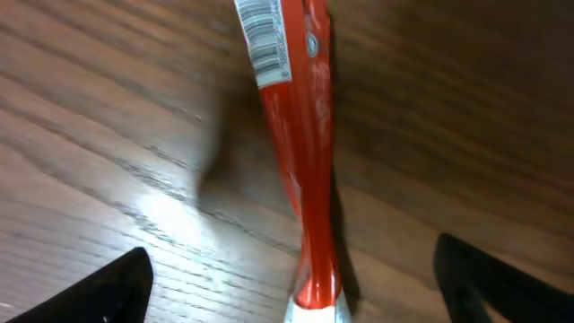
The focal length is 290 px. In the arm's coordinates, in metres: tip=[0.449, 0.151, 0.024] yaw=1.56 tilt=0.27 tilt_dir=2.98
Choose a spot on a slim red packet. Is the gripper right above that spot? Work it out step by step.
Slim red packet: at (305, 170)
Where the gripper would land: (281, 230)
Offset right in the picture ≈ 0.009 m
Offset up in the picture ≈ 0.028 m
Picture right, in the arm's axes = (cos(yaw), sin(yaw)) = (cos(1.56), sin(1.56)) = (0.011, 1.000)
Picture up, in the arm's axes = (-sin(yaw), cos(yaw)) = (-1.000, 0.011)
Move = offset right * picture right + offset up * picture up = 0.009 * (0.011, 1.000) + 0.028 * (-1.000, 0.011) = (-0.028, 0.009) m
New position = tip + move = (0.449, 0.151) + (-0.028, 0.009) = (0.421, 0.160) m
Distance to move = sqrt((-0.028)^2 + 0.009^2) = 0.029 m
Lined up (within 0.02 m)? 0.029 >= 0.02, so no
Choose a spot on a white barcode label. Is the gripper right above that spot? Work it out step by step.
White barcode label: at (267, 40)
Where the gripper would land: (281, 230)
Offset right in the picture ≈ -0.006 m
Offset up in the picture ≈ 0.074 m
Picture right, in the arm's axes = (cos(yaw), sin(yaw)) = (cos(1.56), sin(1.56)) = (0.011, 1.000)
Picture up, in the arm's axes = (-sin(yaw), cos(yaw)) = (-1.000, 0.011)
Move = offset right * picture right + offset up * picture up = -0.006 * (0.011, 1.000) + 0.074 * (-1.000, 0.011) = (-0.074, -0.005) m
New position = tip + move = (0.449, 0.151) + (-0.074, -0.005) = (0.375, 0.146) m
Distance to move = sqrt((-0.074)^2 + (-0.005)^2) = 0.074 m
Lined up (within 0.02 m)? 0.074 >= 0.02, so no
